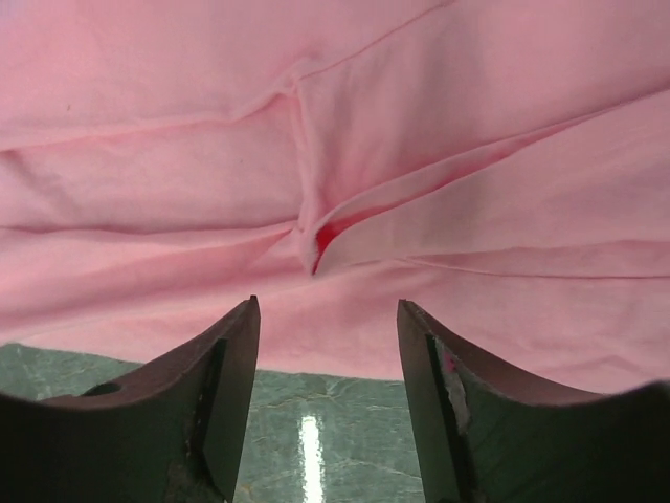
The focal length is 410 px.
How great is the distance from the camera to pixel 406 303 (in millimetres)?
140

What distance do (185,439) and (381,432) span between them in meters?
0.17

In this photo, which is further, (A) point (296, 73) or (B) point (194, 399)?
(A) point (296, 73)

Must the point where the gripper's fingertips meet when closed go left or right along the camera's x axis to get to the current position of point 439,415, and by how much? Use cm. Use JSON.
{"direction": "right", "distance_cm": 2.6}

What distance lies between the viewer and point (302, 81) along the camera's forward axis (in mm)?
171

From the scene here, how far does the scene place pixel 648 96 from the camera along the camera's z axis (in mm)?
147

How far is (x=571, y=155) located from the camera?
15.8 centimetres

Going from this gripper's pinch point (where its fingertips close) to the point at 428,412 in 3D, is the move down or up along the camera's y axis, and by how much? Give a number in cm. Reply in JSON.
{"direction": "down", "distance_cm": 1.9}

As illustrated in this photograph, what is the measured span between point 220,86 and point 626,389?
0.22 m

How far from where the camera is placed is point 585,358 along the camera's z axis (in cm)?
17.4

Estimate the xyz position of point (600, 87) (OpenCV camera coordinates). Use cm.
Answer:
(9.9, -6.1, 14.9)

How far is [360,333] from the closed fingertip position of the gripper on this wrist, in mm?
65

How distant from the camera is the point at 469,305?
0.593 feet

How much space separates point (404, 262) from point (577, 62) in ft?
0.33

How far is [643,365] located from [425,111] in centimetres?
13.6

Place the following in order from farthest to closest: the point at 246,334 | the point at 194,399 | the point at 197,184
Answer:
the point at 197,184 > the point at 246,334 > the point at 194,399

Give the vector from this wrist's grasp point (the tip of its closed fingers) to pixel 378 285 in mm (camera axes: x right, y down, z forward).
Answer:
(23, -5, 46)

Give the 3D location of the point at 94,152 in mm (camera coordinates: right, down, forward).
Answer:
(-124, -52, 211)

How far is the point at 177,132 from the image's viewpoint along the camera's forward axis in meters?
0.20

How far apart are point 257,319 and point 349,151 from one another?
7.8 cm

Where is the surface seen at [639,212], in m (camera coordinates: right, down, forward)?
(0.119, -0.016, 0.157)

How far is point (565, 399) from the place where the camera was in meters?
0.06

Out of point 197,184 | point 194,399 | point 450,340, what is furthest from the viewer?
point 197,184

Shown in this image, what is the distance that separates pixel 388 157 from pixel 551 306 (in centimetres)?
9.4

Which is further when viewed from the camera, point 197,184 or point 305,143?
point 197,184

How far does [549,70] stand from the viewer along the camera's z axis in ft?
0.49

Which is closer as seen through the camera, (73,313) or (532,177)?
(532,177)
